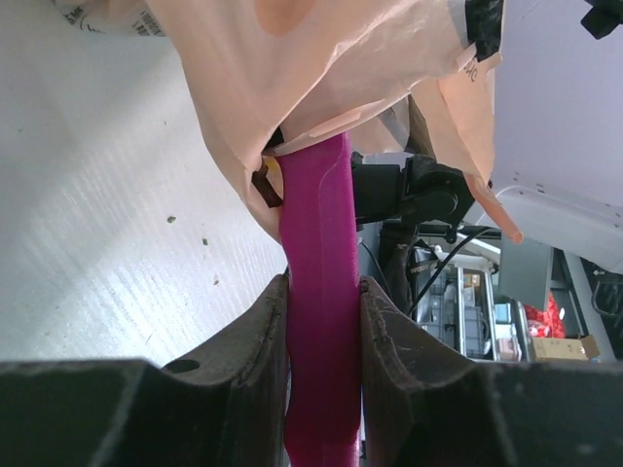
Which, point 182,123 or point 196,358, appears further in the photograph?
point 182,123

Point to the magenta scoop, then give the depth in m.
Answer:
[322,243], 0.127 m

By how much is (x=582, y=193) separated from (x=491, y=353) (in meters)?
3.832

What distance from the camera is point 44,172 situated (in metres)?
0.123

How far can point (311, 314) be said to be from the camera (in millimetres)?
122

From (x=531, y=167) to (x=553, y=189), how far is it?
329mm

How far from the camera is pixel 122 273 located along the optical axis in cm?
15.5

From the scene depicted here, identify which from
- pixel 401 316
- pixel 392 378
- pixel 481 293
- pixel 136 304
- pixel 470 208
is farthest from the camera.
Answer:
pixel 481 293

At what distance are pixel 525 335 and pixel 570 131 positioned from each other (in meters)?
4.007

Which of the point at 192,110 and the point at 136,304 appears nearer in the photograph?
the point at 136,304

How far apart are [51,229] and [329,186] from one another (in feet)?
0.274

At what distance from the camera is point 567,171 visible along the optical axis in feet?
2.390

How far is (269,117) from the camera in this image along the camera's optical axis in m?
0.116

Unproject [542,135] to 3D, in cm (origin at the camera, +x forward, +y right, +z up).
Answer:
(69.8, 39.7, 16.8)

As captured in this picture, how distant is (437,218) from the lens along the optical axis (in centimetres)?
43.4

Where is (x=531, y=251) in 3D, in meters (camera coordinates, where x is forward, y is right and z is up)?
(1.071, 0.577, -0.047)

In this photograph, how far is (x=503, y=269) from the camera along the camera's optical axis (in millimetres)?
1178

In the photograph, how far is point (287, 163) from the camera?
131 millimetres
